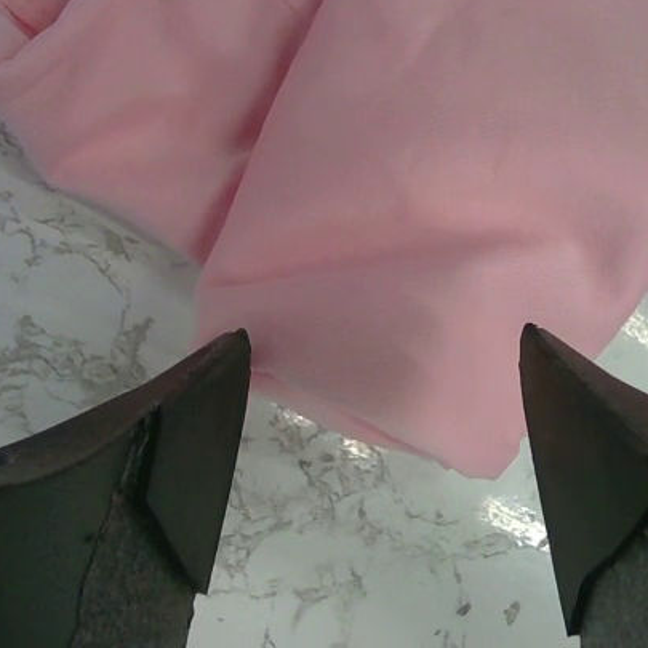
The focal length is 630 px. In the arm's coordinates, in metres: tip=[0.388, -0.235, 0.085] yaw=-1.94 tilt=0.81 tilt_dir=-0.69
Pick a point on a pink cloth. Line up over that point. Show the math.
Pink cloth: pixel (434, 127)
Where the gripper would land: (357, 326)
Gap right in the picture ≈ 0.024 m
Gap up in the picture ≈ 0.053 m
Picture right, in the arm's axes = (cos(yaw), sin(yaw)) = (cos(-1.94), sin(-1.94)) = (-0.361, -0.933)
Picture up, in the arm's axes = (-sin(yaw), cos(yaw)) = (0.933, -0.361)
Move = gap right × picture right + gap up × picture up = 0.024 × (-0.361, -0.933) + 0.053 × (0.933, -0.361) = (0.041, -0.042) m
New position = tip + move = (0.388, -0.235) + (0.041, -0.042) = (0.429, -0.277) m
Distance to move = √(0.041² + (-0.042)²) = 0.059 m
Lined up to begin with (within 0.02 m)? 0.059 ≥ 0.02, so no
